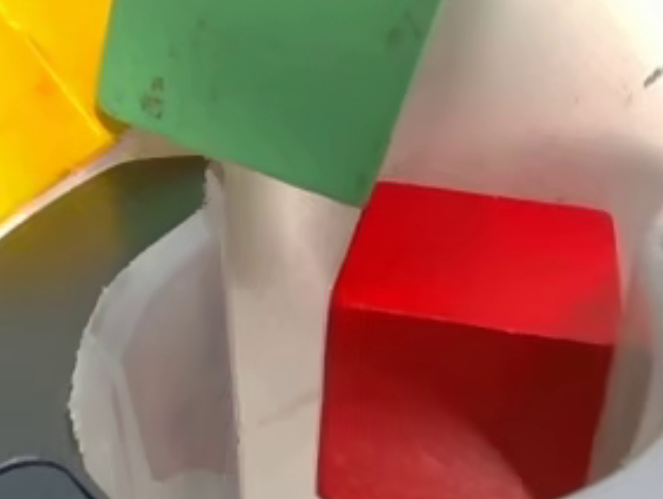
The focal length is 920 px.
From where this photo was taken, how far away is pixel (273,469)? 20 centimeters.
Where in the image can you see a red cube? (469,349)
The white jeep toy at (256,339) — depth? White jeep toy not found.
